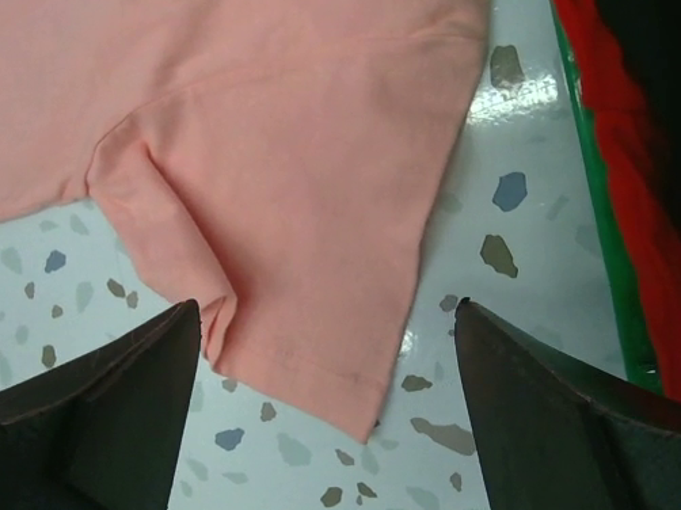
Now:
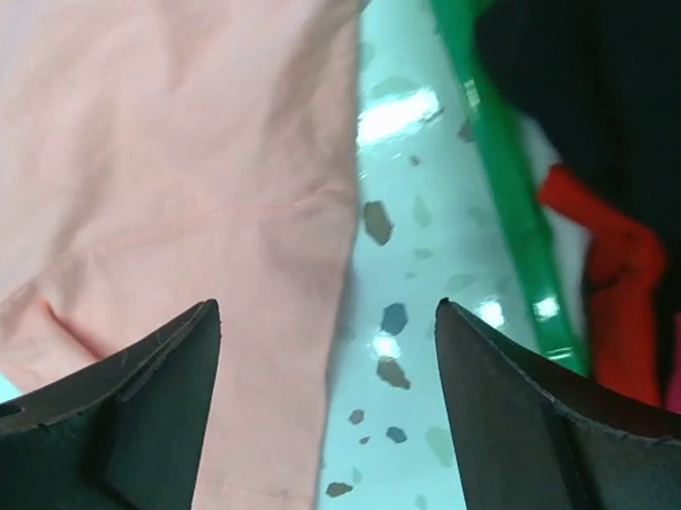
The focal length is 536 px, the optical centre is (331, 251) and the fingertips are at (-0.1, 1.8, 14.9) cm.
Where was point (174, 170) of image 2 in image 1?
out of view
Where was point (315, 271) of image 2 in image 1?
[425, 124]
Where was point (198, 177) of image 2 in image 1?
[308, 5]
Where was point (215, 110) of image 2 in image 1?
out of view
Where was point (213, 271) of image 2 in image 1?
[312, 116]
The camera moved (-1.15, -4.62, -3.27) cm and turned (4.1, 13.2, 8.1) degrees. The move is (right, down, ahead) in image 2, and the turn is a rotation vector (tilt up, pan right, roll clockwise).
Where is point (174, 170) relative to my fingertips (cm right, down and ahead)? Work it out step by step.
In image 1: out of view, so can't triangulate
Estimated depth ≈ 25.6 cm
Right of the camera = (x − centre x) × depth / focal length = (174 − 331) × 25.6 / 536 = -7.5 cm
Down from the camera = (y − centre y) × depth / focal length = (170 − 251) × 25.6 / 536 = -3.9 cm
From the fingertips = (right, down, depth) − fingertips = (-7.5, -3.9, 25.6) − (-0.1, 1.8, 14.9) = (-7.4, -5.7, 10.7) cm
Between the fingers? no
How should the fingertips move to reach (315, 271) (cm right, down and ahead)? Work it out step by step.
In image 1: (425, 124)
Lens distortion: small
Corrected for the turn = (425, 124) rotated by (-4.1, -13.2, -8.1) degrees = (285, 162)
Shift in y = 162 − 271 = -109 px
Pixels from centre = 162 − 251 = -89 px
Depth = (focal length × move down − pixels from centre × move ahead) / shift = (536 × (-4.62) − (-89) × (-3.27)) / (-109) = (-2476.32 − 291.03) / (-109) = -2767.35 / (-109) = 25.4 cm
Right of the camera = (x − centre x) × depth / focal length = (315 − 331) × 25.4 / 536 = -0.8 cm
Down from the camera = (y − centre y) × depth / focal length = (271 − 251) × 25.4 / 536 = 0.9 cm
From the fingertips = (right, down, depth) − fingertips = (-0.8, 0.9, 25.4) − (-0.1, 1.8, 14.9) = (-0.7, -0.9, 10.5) cm
Between the fingers? no
